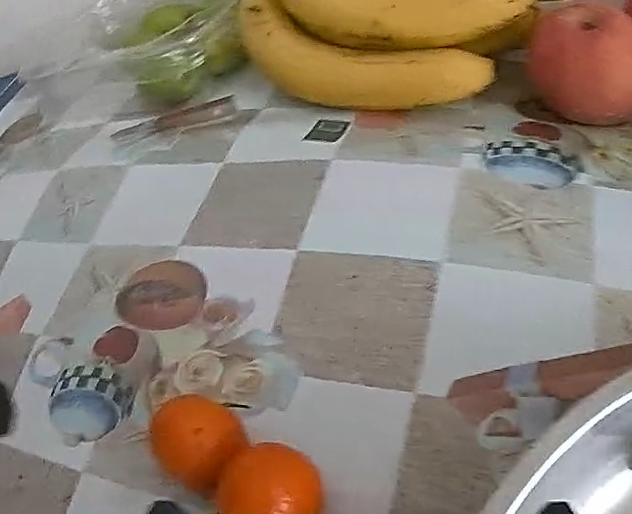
Of the two, the spot at (284, 206) and the spot at (487, 255), the one nearest the camera is the spot at (487, 255).
The depth at the spot at (419, 39) is 0.29 m.
The front-to-back separation from the spot at (559, 247) back to the spot at (189, 25) is 0.15 m.
Measured point to point, the spot at (487, 255) and the spot at (224, 133) are 0.18 m apart.
